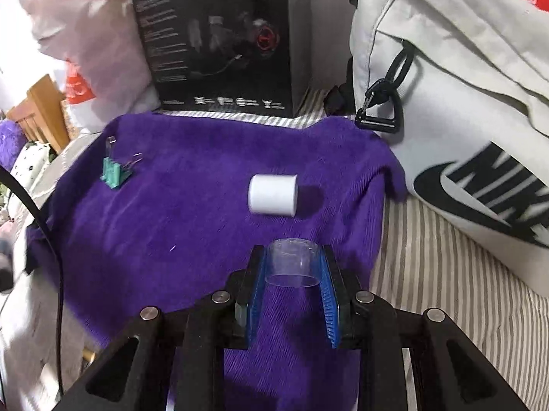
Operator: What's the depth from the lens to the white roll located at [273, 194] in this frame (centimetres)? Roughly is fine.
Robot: It's roughly 16 centimetres from the lens.
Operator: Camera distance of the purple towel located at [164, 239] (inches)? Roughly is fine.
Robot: About 7 inches.
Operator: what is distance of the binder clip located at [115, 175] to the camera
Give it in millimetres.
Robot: 202 millimetres.
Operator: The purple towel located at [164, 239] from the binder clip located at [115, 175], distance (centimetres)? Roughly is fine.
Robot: Best guess: 11 centimetres.
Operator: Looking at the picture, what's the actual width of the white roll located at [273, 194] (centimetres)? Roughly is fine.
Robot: Somewhere near 3 centimetres.
